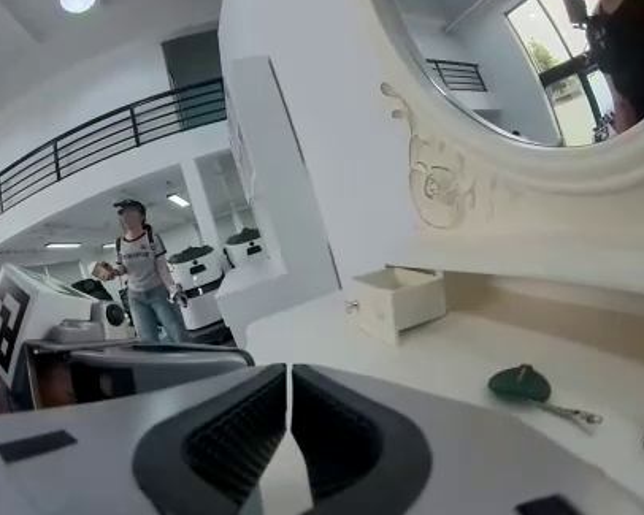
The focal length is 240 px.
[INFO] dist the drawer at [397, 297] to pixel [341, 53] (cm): 63.1
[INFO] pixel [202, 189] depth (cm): 289.0
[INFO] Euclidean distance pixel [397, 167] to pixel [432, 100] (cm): 21.6
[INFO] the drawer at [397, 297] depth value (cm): 31.3
